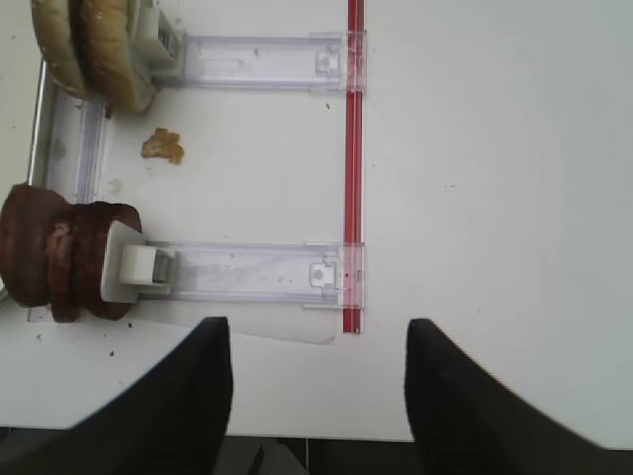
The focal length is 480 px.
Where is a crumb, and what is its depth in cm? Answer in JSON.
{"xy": [162, 145], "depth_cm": 30.2}
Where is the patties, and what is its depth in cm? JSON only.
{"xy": [58, 251], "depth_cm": 23.2}
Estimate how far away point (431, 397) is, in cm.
9.6
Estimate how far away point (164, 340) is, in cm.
28.1
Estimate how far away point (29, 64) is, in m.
0.311
